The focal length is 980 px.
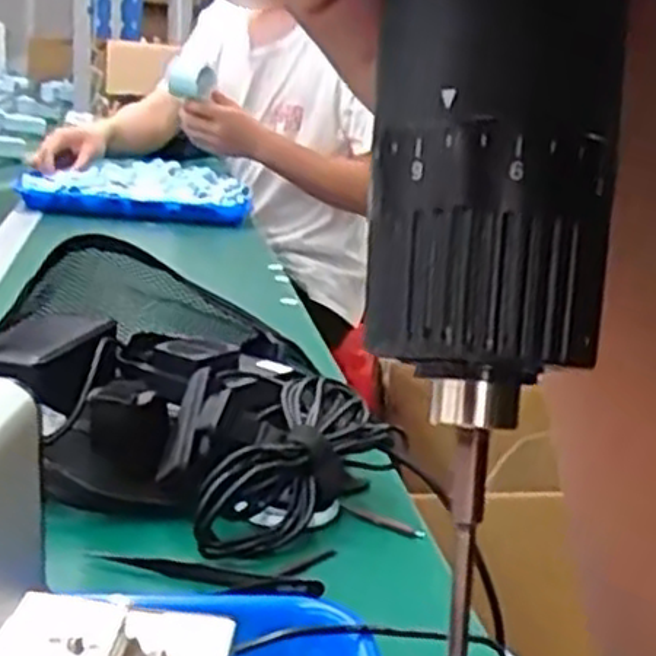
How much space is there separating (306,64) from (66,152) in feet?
1.734

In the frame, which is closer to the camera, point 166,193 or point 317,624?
point 317,624

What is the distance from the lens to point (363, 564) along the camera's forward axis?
1.638 feet

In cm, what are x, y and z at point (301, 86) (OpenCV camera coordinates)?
(-5.0, -45.1, 188.0)

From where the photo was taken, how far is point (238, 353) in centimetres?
62.5

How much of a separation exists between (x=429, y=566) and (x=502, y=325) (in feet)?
1.333

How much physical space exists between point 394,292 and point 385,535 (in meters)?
0.405

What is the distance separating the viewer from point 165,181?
5.028ft

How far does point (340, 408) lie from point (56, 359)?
0.572ft

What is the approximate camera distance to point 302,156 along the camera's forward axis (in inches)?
68.63

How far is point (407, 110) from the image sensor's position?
0.138 m

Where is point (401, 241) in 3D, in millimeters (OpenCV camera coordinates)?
(10, -12, 137)

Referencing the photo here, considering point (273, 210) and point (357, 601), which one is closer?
point (357, 601)

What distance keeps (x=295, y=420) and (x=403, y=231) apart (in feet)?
1.358

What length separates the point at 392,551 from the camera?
1.689 feet

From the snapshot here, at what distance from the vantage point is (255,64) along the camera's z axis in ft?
6.217

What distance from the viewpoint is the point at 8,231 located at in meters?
1.327

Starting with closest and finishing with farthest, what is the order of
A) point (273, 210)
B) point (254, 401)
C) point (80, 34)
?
point (254, 401) < point (273, 210) < point (80, 34)

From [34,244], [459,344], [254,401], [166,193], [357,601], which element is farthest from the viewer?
[166,193]

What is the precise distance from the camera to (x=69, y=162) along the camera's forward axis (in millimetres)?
1566

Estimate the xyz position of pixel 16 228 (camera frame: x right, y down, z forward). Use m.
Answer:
(-0.421, -0.134, 1.346)

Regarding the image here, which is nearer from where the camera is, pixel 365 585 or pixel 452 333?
pixel 452 333

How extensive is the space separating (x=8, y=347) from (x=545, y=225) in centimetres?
52.0
